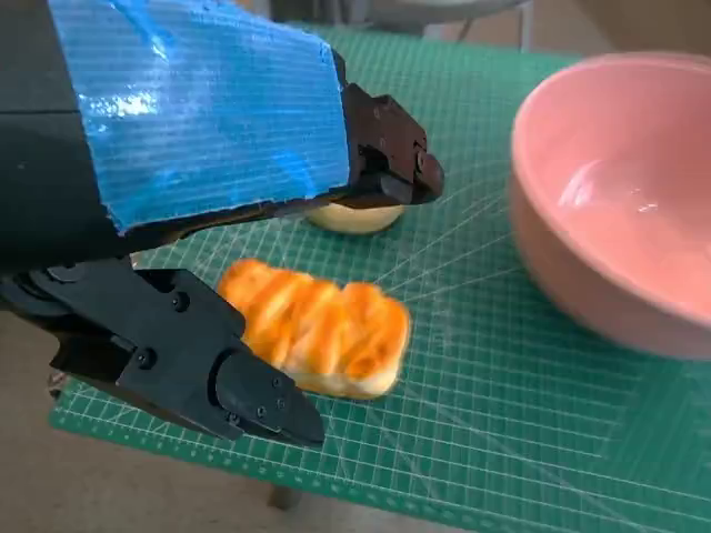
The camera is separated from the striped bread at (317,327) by 231 mm.
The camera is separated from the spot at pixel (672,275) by 279 mm.
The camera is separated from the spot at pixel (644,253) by 291 mm.
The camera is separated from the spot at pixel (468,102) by 395 mm.
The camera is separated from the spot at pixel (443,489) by 223 mm.
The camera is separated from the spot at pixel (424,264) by 299 mm.
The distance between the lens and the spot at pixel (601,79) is 268 mm.
